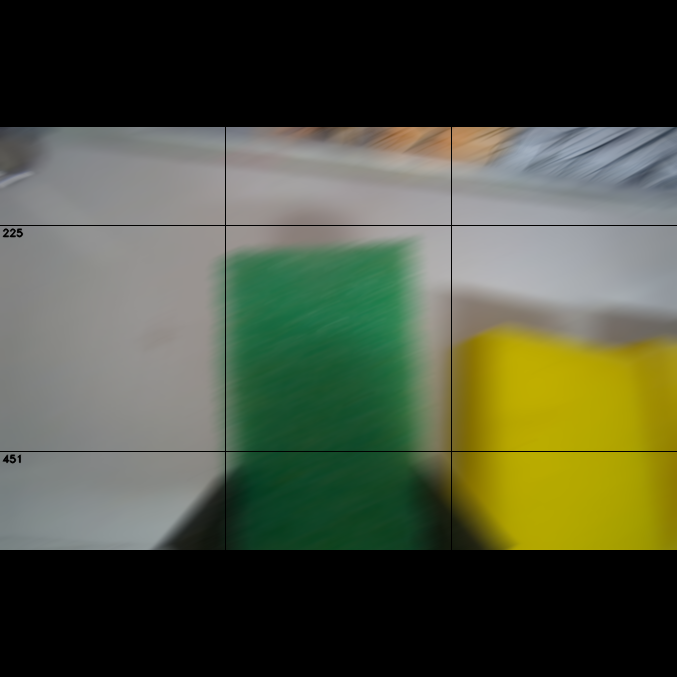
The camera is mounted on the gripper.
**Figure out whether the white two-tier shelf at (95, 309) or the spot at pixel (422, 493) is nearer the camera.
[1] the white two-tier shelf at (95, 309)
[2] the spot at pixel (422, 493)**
[2] the spot at pixel (422, 493)

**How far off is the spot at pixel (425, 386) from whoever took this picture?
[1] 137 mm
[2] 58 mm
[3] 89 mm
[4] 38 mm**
[1] 137 mm

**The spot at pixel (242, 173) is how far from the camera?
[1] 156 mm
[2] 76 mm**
[1] 156 mm

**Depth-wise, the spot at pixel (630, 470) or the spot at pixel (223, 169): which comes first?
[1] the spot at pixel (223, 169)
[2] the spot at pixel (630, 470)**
[2] the spot at pixel (630, 470)

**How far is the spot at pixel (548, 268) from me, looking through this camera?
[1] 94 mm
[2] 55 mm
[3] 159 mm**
[3] 159 mm

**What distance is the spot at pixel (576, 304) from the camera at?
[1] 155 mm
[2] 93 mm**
[1] 155 mm

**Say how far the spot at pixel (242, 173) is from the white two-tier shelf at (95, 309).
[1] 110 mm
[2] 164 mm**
[1] 110 mm

